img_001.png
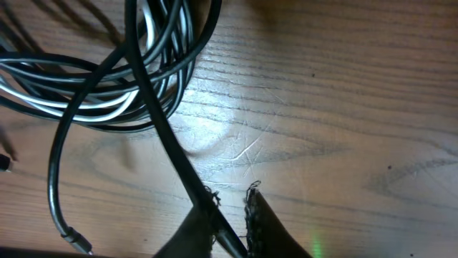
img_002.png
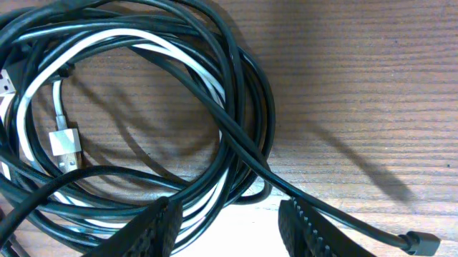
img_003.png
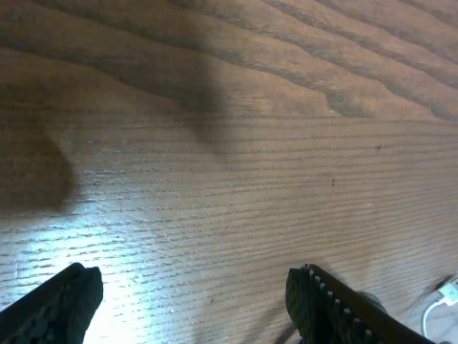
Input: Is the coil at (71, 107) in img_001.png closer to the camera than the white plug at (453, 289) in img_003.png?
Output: yes
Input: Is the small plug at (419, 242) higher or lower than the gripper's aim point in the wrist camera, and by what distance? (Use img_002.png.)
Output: down 40 millimeters
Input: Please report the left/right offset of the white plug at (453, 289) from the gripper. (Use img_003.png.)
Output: right 227 millimeters
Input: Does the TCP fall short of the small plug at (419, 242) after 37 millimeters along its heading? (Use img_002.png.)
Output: no
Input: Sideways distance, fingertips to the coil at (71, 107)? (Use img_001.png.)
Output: left 85 millimeters
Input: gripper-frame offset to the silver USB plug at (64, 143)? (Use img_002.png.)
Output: left 93 millimeters, up 8 millimeters, forward 42 millimeters
